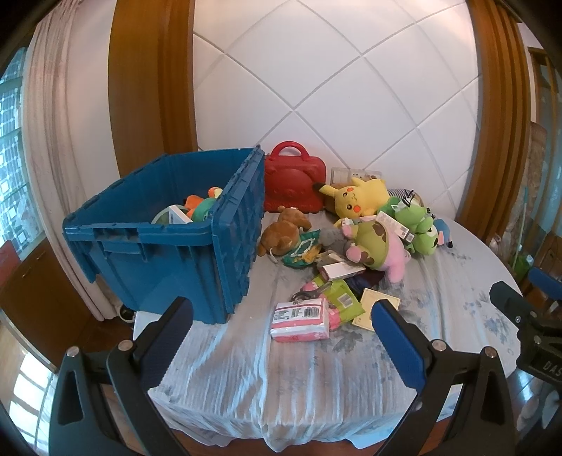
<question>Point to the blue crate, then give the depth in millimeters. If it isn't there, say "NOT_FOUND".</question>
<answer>(168, 242), 294 millimetres</answer>
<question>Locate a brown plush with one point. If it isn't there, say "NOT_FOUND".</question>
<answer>(282, 237)</answer>
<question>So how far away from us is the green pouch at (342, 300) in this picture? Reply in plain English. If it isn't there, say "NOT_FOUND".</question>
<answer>Maybe 481 millimetres.</answer>
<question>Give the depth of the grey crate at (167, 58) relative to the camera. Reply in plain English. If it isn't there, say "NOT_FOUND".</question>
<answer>NOT_FOUND</answer>
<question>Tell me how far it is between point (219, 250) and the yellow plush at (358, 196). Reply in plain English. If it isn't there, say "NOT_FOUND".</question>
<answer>Around 587 millimetres, point to point.</answer>
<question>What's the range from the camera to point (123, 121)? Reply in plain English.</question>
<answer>670 millimetres from the camera.</answer>
